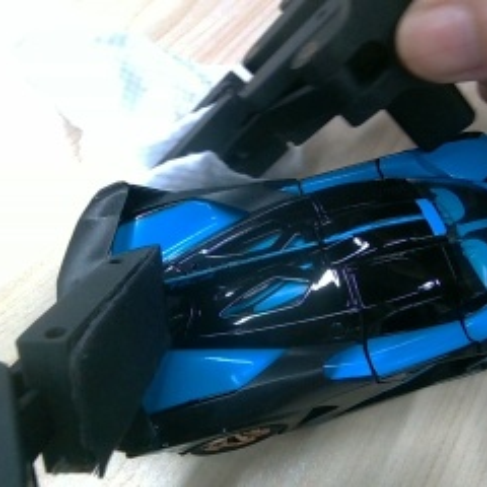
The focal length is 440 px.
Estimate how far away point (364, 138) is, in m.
0.171
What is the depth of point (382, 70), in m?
0.093
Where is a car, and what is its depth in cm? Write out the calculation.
Location: (335, 268)
Edge pixels: (308, 179), (379, 398)
Apparent span = √((379 - 308)² + (398 - 179)²) = 230 px
Actual span ≈ 5.8 cm
Depth = focal length · actual span / apparent span = 440 · 5.8 / 230 = 11.1 cm
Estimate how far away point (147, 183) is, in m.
0.119
